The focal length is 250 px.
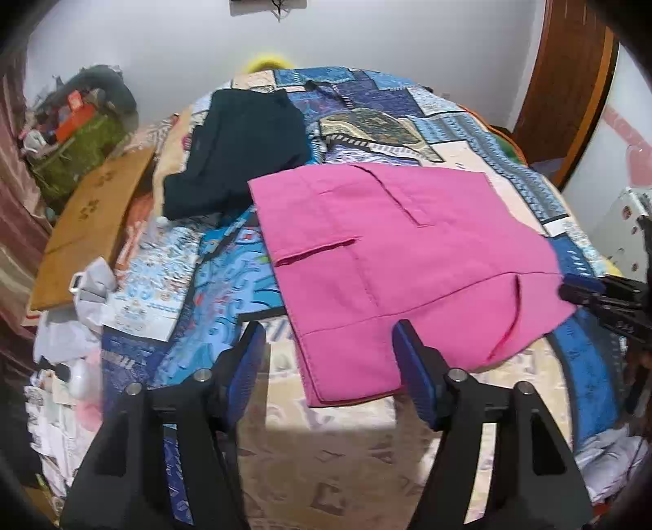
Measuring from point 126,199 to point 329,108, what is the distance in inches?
21.81

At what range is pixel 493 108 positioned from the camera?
5.094 feet

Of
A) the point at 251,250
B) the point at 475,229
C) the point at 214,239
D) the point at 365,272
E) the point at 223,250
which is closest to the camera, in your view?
the point at 365,272

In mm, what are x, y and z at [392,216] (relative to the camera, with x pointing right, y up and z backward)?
(48, 34, -179)

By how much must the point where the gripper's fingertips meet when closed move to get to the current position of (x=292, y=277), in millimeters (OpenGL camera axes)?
(-21, 25, -21)

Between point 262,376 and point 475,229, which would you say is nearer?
point 262,376

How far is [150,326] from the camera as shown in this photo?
0.248 metres

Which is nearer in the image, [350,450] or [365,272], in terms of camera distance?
[350,450]

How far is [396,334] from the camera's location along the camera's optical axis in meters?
0.105

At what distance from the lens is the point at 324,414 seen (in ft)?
0.352

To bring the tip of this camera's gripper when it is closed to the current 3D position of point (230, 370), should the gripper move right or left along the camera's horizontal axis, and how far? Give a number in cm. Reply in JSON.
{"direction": "left", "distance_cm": 3.4}

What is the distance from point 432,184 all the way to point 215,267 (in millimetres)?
248

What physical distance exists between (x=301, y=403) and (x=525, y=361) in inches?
5.26

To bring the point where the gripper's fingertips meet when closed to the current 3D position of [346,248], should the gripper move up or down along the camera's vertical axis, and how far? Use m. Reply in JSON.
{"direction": "up", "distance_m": 0.043}

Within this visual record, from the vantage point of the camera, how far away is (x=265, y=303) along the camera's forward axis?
158 mm

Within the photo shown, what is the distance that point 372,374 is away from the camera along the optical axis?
0.370ft

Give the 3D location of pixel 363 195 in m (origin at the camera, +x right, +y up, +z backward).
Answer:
(0.029, 0.054, -0.194)

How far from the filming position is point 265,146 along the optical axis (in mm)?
368

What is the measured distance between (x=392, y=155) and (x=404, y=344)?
358 millimetres

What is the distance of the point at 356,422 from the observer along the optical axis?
0.338 feet

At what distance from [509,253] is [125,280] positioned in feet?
1.507

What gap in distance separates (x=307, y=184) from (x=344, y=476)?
0.662ft

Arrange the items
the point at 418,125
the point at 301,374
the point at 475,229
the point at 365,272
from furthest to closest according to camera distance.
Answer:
the point at 418,125 > the point at 475,229 > the point at 365,272 > the point at 301,374

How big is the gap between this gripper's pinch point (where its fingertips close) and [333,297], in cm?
1.9

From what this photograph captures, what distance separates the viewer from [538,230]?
10.94 inches

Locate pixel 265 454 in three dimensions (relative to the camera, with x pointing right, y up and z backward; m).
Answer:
(-0.032, -0.098, -0.098)

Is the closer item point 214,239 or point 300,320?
point 300,320
